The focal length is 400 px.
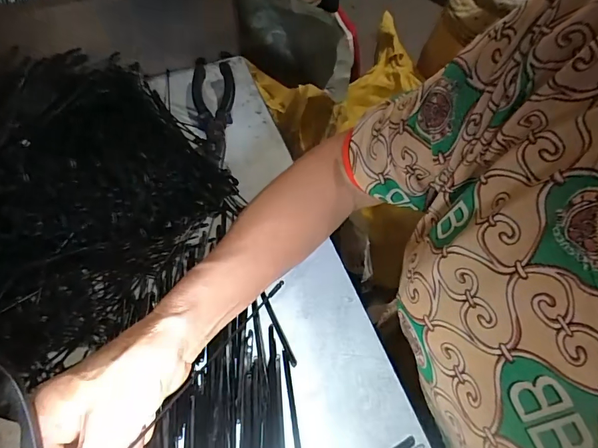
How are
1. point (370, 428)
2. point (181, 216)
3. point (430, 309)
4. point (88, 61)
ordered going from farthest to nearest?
point (88, 61) → point (181, 216) → point (370, 428) → point (430, 309)

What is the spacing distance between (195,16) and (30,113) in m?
0.226

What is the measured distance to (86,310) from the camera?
33.6 cm

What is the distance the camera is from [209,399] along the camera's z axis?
29.8 centimetres

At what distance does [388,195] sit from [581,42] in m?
0.155

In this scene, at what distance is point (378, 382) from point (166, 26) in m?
0.465

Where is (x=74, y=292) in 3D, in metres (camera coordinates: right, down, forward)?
(-0.195, 0.059, 0.341)

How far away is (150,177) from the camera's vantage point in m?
0.392

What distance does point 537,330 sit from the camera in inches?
8.14

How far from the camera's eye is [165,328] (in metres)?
0.235

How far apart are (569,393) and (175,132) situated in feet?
1.308

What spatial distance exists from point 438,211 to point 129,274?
0.265m

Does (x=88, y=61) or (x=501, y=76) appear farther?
(x=88, y=61)

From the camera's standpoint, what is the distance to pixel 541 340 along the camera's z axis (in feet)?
0.675

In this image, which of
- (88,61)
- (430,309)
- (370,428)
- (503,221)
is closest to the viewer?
(503,221)

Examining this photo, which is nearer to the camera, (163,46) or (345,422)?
(345,422)

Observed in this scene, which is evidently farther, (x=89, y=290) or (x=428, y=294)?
(x=89, y=290)

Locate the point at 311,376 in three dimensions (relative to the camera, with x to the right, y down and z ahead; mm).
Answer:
(9, 118, 315)

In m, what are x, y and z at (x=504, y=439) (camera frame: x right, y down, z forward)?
(0.109, 0.115, 0.223)

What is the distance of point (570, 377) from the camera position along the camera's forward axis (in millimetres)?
195

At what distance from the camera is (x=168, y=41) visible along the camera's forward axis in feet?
1.639

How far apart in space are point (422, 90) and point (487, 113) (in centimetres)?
5.7

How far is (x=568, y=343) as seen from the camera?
0.636 ft
